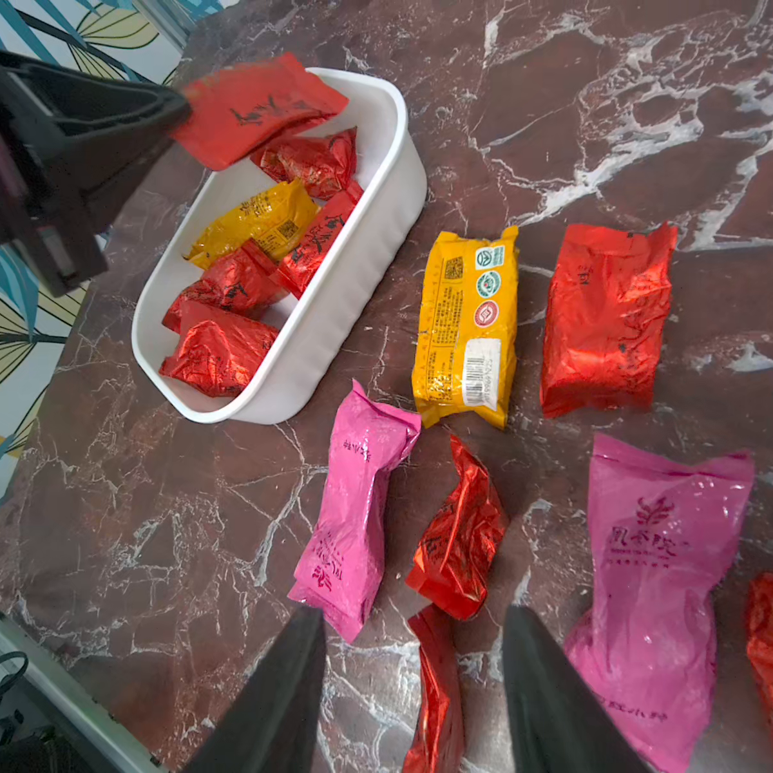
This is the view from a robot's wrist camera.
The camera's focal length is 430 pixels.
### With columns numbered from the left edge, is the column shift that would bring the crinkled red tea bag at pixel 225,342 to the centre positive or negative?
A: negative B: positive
B

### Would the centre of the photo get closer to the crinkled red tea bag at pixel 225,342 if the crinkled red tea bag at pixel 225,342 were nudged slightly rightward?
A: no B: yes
B

